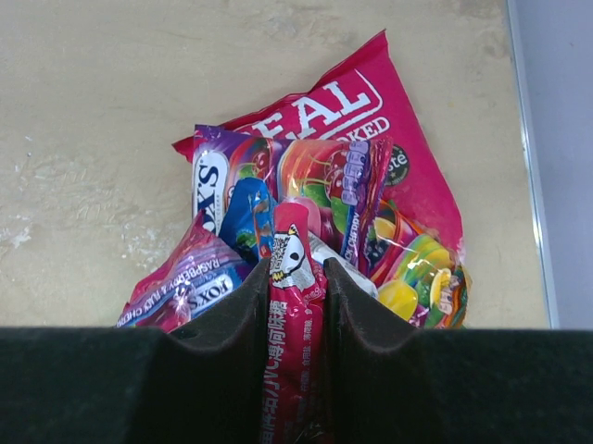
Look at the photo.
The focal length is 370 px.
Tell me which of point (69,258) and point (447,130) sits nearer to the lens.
point (69,258)
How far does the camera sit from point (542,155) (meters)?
0.391m
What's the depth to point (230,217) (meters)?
0.242m
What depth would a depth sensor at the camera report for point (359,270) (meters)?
0.236m
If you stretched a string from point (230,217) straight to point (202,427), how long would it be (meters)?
0.198m
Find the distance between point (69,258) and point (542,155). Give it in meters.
0.470m
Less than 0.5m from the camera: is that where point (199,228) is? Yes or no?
yes
